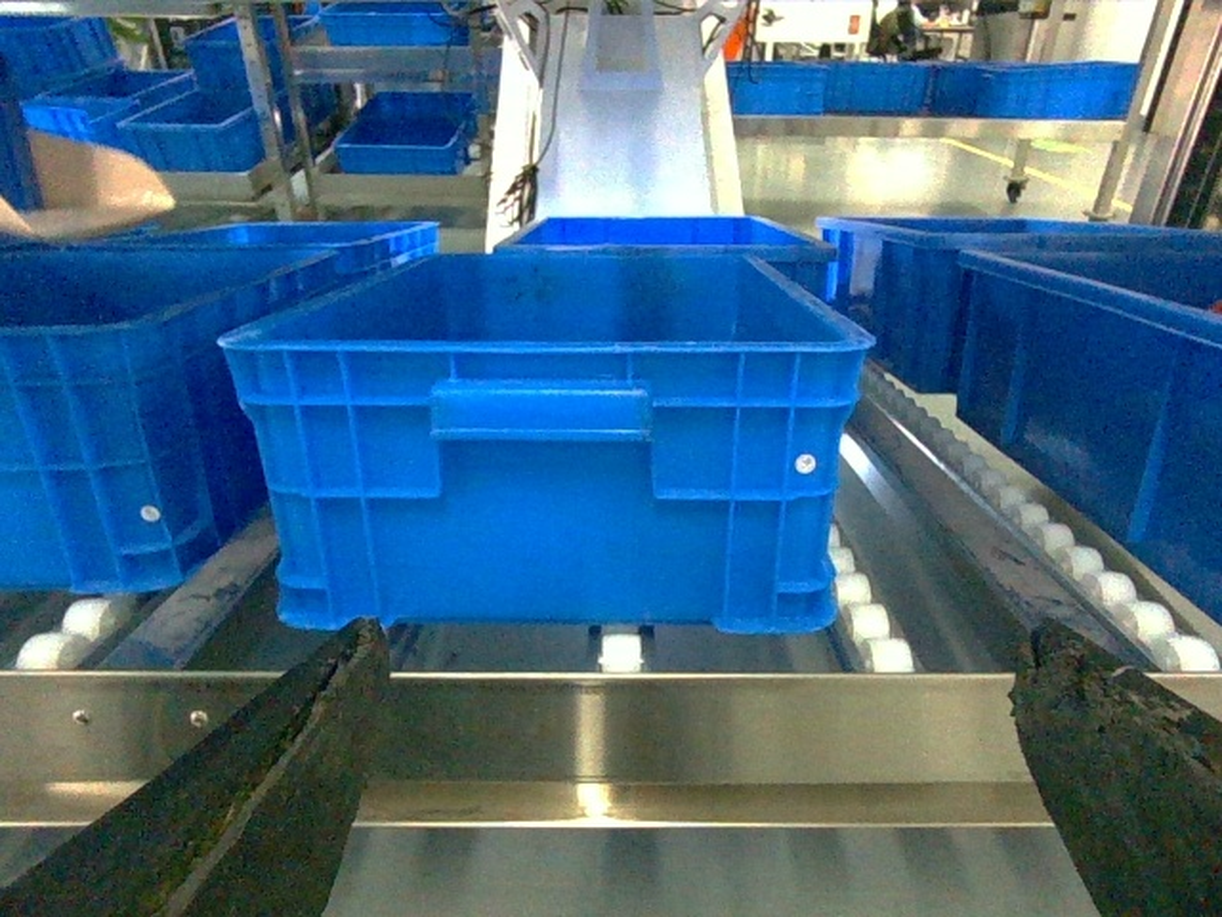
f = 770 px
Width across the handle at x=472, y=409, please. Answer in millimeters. 28 mm
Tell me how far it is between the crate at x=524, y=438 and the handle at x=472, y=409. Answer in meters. 0.027 m
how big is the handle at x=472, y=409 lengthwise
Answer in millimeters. 102 mm
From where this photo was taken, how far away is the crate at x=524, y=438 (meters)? 0.361 m
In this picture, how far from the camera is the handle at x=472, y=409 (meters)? 0.359 m
